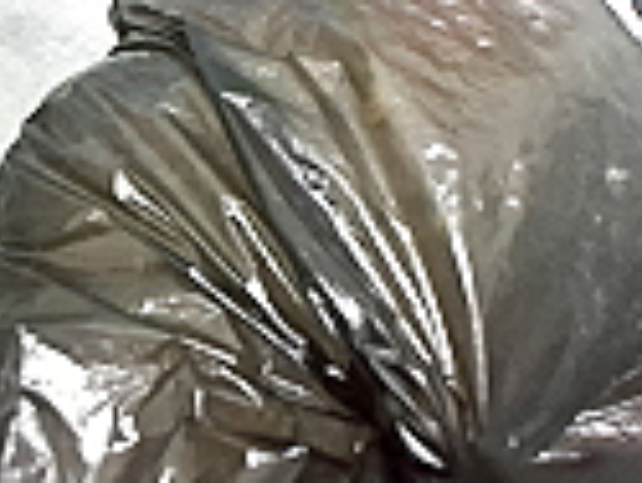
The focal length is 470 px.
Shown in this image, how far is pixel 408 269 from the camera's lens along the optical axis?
11.3 cm

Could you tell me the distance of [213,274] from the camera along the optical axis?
0.125m

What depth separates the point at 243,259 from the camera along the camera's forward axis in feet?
0.410

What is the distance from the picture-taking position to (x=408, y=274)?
0.370 ft

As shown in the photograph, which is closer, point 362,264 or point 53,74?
point 362,264

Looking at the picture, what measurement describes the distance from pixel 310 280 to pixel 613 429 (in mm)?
98

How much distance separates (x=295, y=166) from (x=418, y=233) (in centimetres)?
3.5

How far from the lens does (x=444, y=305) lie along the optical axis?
111mm

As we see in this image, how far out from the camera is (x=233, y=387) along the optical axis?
4.70 inches

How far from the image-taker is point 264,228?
0.125 metres

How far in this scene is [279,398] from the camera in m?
0.121

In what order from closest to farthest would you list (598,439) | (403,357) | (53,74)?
(403,357) < (598,439) < (53,74)

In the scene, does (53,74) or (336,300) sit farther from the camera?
(53,74)

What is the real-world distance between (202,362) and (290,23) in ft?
0.322

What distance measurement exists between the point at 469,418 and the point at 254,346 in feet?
0.183

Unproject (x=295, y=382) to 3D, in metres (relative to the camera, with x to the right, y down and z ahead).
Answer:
(-0.007, 0.037, 0.122)

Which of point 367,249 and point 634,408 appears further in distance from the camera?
point 634,408

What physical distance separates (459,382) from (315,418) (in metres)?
0.038

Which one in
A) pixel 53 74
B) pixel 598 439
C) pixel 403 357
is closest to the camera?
pixel 403 357

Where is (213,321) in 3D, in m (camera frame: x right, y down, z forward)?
(-0.028, 0.021, 0.123)

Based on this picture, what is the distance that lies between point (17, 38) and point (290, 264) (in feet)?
2.335

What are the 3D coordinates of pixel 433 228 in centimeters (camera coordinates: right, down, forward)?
(2.8, -0.3, 11.5)

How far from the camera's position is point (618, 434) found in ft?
0.431
